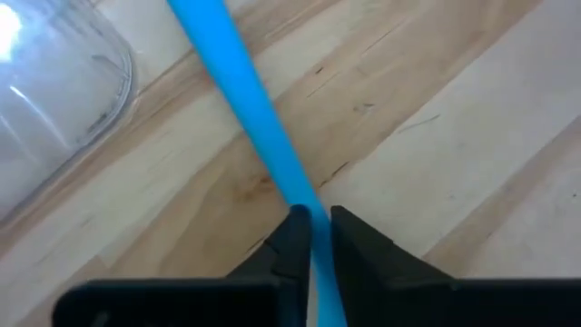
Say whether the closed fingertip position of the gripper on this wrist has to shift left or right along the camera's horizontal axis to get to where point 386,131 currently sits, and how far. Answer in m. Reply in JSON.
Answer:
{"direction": "right", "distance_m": 0.029}

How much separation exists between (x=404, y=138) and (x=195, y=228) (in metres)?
0.096

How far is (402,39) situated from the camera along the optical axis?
12.7 centimetres

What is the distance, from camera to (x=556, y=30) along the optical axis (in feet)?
0.406

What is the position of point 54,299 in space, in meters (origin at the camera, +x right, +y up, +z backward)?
(-0.101, -0.056, -0.123)

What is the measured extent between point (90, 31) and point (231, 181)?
0.096m

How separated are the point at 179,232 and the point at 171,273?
0.018 metres

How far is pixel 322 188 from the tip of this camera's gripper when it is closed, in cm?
1.7

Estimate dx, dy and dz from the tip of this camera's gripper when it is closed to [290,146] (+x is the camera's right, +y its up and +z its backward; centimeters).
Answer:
(-1.1, 2.6, -0.3)

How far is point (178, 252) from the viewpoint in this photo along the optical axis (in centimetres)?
12.3

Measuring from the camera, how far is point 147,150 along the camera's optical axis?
0.128m

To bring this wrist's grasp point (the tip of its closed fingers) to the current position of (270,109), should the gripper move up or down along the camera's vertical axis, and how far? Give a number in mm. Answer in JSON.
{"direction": "up", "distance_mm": 41}

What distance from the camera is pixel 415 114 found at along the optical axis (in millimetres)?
124

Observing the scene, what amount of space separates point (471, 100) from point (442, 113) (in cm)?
1.4

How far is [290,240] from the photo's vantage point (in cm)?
7.6

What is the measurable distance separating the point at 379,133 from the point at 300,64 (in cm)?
4.5

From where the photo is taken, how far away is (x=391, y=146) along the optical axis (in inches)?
4.87

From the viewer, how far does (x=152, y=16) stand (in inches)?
5.25

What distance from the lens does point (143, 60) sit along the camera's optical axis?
0.131 meters

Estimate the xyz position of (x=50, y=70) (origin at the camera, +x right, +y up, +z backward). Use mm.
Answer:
(-110, 43, -132)

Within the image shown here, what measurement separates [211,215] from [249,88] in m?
0.055

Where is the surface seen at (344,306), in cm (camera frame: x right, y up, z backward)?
(1.5, -4.2, -8.7)
